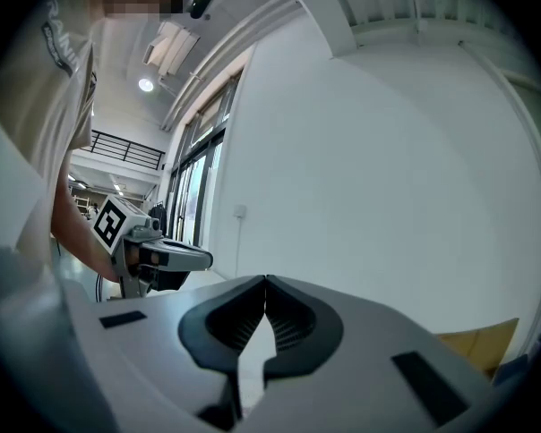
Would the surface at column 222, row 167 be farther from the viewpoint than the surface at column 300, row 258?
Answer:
Yep
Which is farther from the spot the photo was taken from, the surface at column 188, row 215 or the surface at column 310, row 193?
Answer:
surface at column 188, row 215
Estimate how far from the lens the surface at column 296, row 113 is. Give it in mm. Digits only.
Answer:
716
